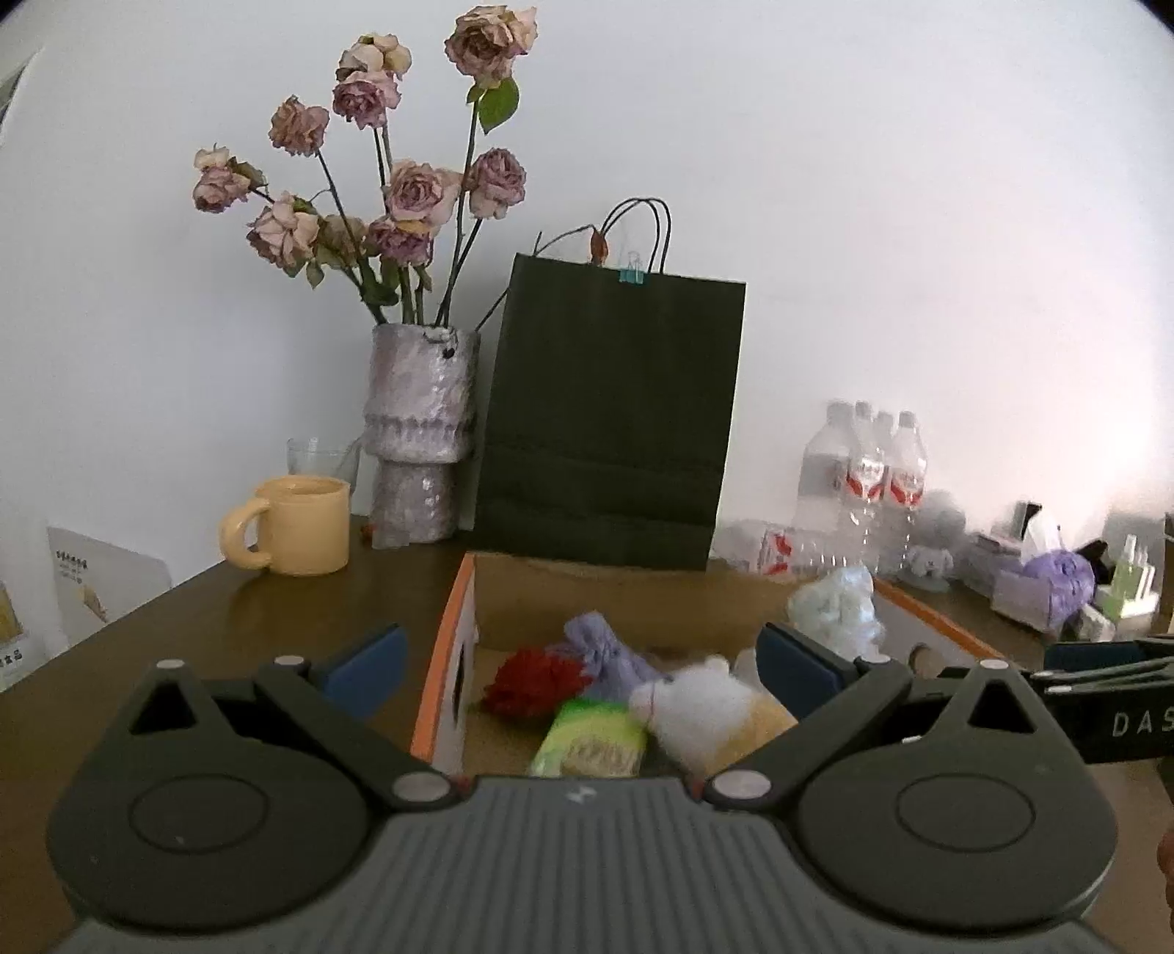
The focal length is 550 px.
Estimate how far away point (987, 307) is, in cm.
62.6
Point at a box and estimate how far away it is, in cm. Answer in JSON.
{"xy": [507, 604], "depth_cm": 38.4}
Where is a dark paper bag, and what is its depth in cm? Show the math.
Pixel: (613, 379)
Endpoints: (489, 400), (728, 431)
Span in pixels = √((728 - 489)² + (431 - 400)²) = 241 px
Real span ≈ 25.1 cm
Depth = focal length · real span / span in pixels = 550 · 25.1 / 241 = 57.3 cm
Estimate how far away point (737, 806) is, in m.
0.06
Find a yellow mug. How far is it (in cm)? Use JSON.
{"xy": [299, 511], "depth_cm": 44.6}
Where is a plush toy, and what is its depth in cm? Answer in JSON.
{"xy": [703, 717], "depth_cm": 23.0}
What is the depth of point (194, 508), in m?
0.73
